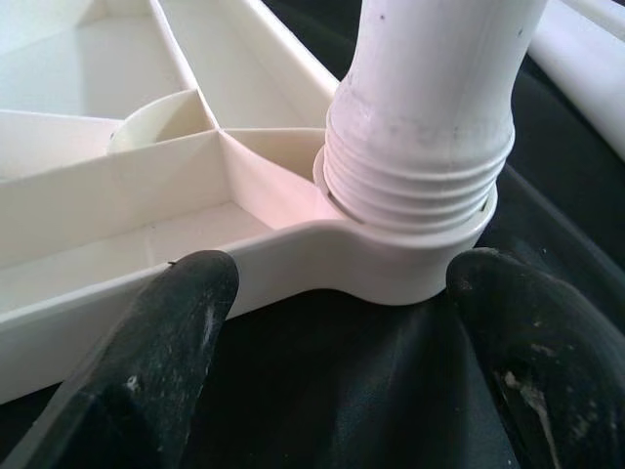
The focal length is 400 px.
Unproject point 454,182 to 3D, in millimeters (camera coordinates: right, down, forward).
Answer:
(31, -11, 88)

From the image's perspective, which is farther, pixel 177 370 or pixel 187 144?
pixel 187 144

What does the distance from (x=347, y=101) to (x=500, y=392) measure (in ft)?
0.222

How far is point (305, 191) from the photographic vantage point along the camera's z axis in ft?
0.383

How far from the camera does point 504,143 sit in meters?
0.088

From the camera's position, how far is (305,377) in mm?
113

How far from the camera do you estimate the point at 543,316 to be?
0.066 meters

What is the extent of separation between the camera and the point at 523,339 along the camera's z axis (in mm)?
67

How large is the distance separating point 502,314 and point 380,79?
53 millimetres

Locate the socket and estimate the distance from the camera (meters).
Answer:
(391, 274), 0.110 meters

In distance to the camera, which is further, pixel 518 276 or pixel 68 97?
pixel 68 97

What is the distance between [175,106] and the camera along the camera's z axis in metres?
0.149

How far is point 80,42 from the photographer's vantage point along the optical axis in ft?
0.827

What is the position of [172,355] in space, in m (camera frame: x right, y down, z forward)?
(-0.023, 0.020, 0.064)

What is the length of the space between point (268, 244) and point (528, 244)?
0.308 ft

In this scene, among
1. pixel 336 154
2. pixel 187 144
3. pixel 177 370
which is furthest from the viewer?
pixel 187 144

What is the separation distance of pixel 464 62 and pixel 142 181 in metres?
0.115

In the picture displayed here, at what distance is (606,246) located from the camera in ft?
0.452
